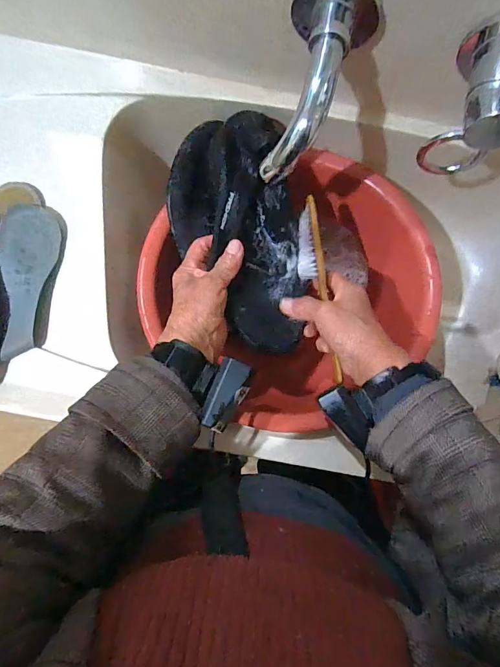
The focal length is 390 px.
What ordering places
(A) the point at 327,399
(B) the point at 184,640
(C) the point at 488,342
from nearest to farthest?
(B) the point at 184,640 < (A) the point at 327,399 < (C) the point at 488,342

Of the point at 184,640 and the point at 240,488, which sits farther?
the point at 240,488

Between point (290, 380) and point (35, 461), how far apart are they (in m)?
0.33

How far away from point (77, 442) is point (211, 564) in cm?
13.4

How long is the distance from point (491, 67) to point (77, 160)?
0.41m

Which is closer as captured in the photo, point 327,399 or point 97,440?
point 97,440

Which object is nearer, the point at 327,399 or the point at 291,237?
the point at 327,399

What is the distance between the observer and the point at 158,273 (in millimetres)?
495

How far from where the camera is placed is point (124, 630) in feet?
0.66

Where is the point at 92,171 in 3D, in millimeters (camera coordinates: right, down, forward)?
(-176, -182, 450)

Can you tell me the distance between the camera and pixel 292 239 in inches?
17.50

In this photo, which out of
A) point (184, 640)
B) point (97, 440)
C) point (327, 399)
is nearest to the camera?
point (184, 640)

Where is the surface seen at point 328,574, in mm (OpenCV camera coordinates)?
(56, 172, 275)

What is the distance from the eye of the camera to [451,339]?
592mm

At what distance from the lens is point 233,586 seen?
0.822ft

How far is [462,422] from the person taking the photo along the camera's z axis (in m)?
0.32

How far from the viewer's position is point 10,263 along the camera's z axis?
441 millimetres

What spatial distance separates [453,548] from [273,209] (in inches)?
14.17

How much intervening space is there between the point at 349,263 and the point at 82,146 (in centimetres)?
36.9

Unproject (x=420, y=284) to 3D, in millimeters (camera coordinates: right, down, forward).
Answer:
(210, -60, 476)

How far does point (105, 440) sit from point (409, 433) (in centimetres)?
24.7

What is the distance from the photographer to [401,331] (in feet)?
1.67

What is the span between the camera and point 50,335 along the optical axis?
0.46 m
